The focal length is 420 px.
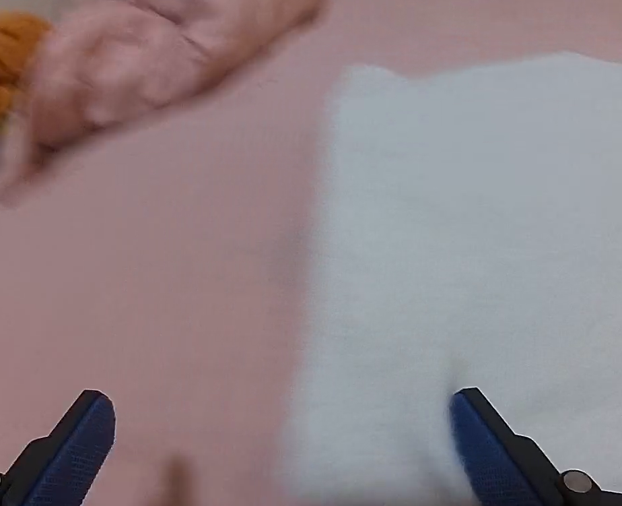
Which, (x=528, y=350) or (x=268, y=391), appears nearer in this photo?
(x=528, y=350)

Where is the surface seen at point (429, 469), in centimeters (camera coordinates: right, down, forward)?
(3.6, 6.3, 10.7)

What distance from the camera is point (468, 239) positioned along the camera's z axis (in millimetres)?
156

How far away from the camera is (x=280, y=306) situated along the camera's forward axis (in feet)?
0.57

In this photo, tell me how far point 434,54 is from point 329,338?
0.27 meters

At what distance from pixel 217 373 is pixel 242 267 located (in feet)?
0.18

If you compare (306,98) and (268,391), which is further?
(306,98)

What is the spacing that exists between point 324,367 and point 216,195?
0.464ft

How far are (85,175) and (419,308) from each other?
0.32 meters

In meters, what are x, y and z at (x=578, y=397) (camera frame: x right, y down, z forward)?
(0.086, 0.044, 0.106)

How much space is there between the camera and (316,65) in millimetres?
342

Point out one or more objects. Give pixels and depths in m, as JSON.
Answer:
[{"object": "pink bed sheet", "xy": [118, 290], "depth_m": 0.209}]

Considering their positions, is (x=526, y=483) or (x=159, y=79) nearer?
(x=526, y=483)

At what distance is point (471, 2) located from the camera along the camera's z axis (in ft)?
1.27

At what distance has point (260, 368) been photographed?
0.510 feet

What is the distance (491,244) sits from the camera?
6.00 inches

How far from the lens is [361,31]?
380 mm

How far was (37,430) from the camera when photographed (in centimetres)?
15.7
